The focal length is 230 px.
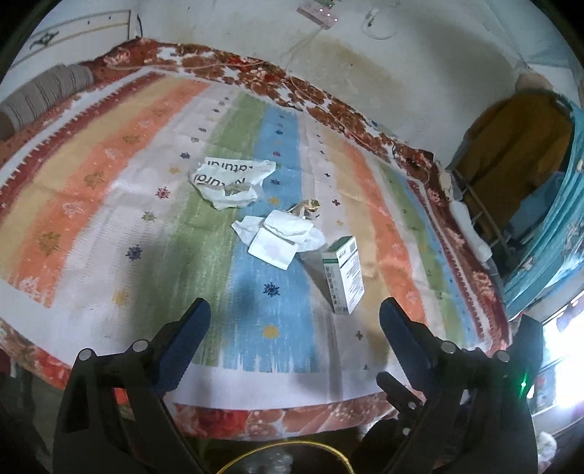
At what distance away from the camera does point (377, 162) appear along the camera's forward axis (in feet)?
2.861

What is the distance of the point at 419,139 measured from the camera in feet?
3.648

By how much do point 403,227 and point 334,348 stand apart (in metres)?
0.476

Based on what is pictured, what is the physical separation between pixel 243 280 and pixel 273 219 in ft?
0.313

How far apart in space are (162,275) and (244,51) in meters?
1.102

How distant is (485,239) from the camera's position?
0.903 m

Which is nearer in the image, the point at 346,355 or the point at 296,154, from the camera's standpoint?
the point at 346,355

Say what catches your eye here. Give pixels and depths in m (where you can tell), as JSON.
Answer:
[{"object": "small shiny gold wrapper", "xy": [307, 209], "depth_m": 0.397}, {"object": "bed", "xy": [91, 204]}, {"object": "crumpled white plastic bag", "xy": [234, 182], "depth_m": 0.306}, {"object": "folded white tissue", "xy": [281, 237], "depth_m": 0.320}]

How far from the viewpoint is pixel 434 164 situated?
1.135m

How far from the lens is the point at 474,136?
3.118ft

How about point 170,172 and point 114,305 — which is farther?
point 170,172

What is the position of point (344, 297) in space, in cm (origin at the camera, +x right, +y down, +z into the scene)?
(6.7, 7.9, 30.0)

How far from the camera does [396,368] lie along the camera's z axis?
0.985 ft

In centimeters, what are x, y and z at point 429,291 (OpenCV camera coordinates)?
(34.8, 13.2, 49.7)

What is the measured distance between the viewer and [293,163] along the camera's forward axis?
1.698 feet

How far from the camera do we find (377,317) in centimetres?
35.4

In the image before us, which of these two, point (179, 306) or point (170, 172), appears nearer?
point (179, 306)

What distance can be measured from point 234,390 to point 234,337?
0.206 ft
